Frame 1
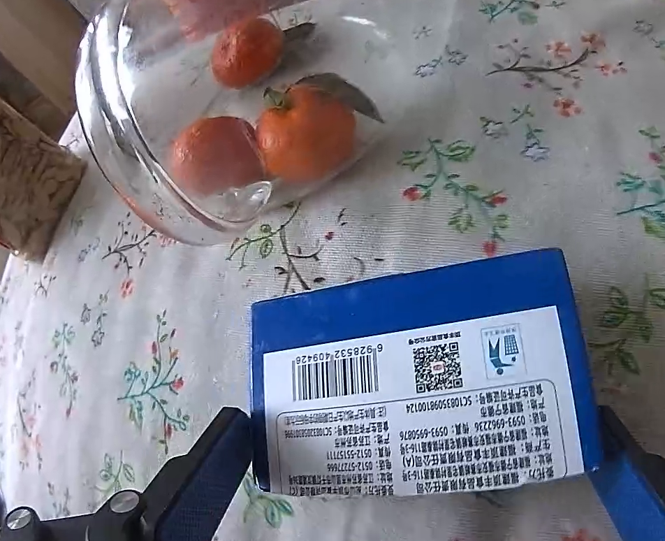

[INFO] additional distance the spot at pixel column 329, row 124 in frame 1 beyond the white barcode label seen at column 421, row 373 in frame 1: 0.053 metres
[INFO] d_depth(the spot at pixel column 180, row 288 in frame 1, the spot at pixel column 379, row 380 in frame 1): 0.076 metres
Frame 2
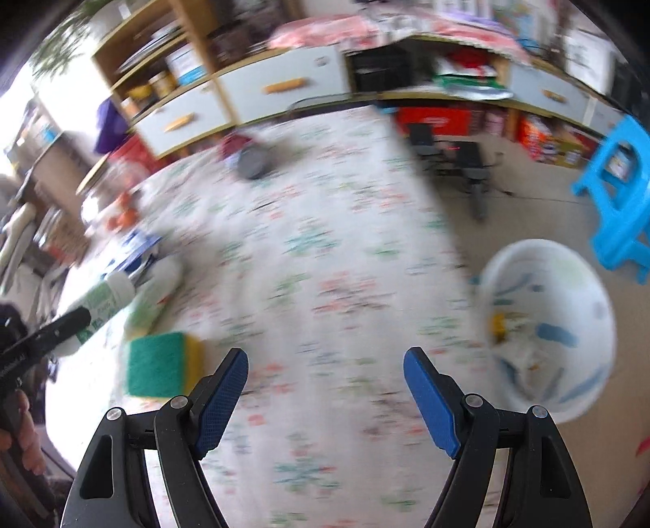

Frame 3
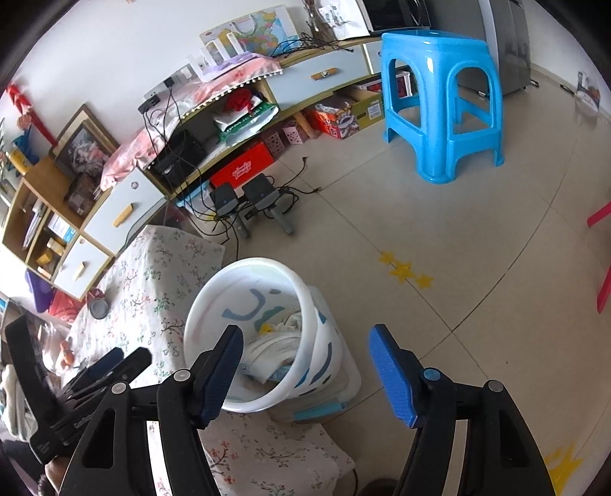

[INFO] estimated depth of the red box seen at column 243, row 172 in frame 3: 0.925 metres
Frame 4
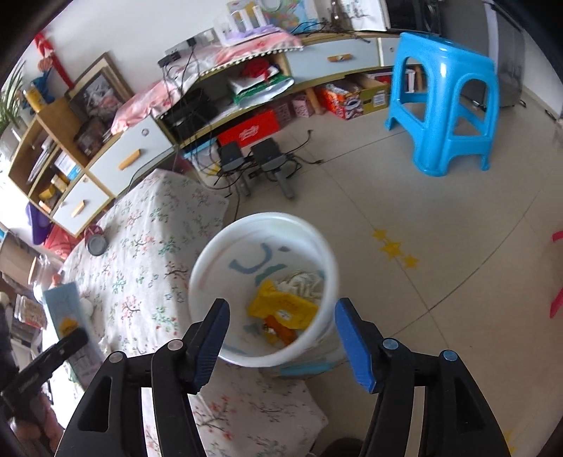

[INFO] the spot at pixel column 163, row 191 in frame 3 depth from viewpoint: 0.744 metres
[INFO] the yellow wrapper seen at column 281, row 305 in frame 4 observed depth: 0.364 metres
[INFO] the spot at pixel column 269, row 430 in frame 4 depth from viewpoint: 0.194 metres
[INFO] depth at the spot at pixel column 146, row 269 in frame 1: 0.190 metres
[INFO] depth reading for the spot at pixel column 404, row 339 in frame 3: 0.464 metres
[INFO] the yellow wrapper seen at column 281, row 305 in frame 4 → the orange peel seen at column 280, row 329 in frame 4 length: 0.045 metres
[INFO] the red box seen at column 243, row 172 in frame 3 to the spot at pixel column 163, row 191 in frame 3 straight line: 0.349 metres
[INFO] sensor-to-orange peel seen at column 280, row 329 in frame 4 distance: 0.366 metres
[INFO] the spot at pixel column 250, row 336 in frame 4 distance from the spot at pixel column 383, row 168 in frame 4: 0.662 metres
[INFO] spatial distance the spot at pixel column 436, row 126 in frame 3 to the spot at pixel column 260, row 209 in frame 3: 0.572 metres
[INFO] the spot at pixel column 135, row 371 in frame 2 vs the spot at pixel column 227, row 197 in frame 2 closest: the spot at pixel column 135, row 371 in frame 2
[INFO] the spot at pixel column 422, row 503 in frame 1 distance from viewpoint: 0.107 metres
